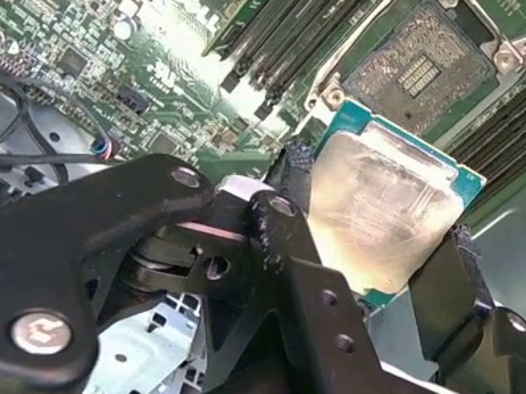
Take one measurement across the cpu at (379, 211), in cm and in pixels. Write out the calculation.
Physical span ≈ 4.1 cm
Opposite edges: (312, 171), (435, 246)
Apparent span = √((435 - 312)² + (246 - 171)²) = 144 px
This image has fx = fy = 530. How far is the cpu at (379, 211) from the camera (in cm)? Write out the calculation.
Distance = focal length · physical span / apparent span = 530 · 4.1 / 144 = 15.1 cm
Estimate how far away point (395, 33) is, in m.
0.248
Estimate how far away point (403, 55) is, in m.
0.253
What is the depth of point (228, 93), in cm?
26.9
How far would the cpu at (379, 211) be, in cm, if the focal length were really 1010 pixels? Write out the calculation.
Distance = focal length · physical span / apparent span = 1010 · 4.1 / 144 = 28.8 cm
